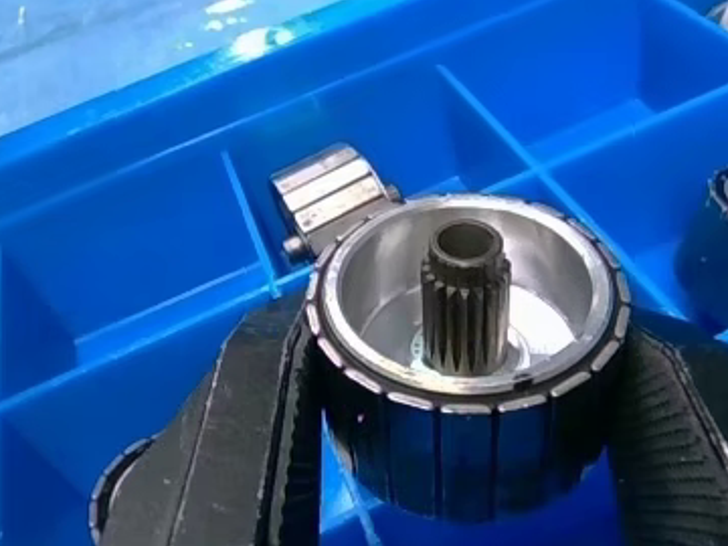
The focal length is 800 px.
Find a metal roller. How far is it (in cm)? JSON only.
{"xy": [464, 332], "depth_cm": 8.1}
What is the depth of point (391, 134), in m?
0.179
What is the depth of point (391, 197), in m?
0.160
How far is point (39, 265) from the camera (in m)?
0.168
